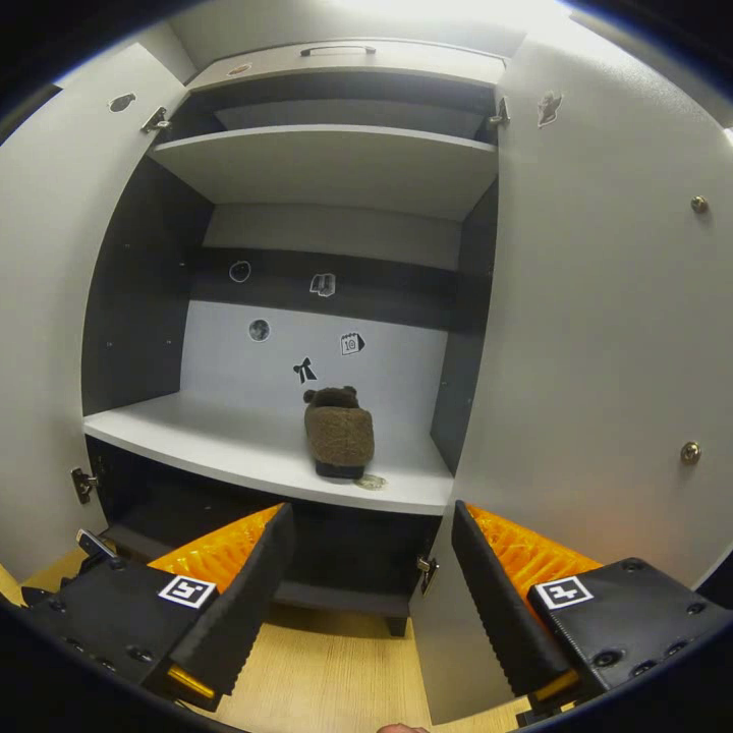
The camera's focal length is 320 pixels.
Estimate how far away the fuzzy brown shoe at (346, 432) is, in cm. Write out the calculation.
Real size ≈ 7.0 cm
Edge pixels: (308, 436), (372, 430)
Apparent size = √((372 - 308)² + (436 - 430)²) = 64 px
Distance from the camera = focal length · real size / apparent size = 320 · 7.0 / 64 = 35.0 cm
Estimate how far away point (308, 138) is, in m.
0.304
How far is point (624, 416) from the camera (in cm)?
10.3
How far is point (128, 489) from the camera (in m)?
0.374
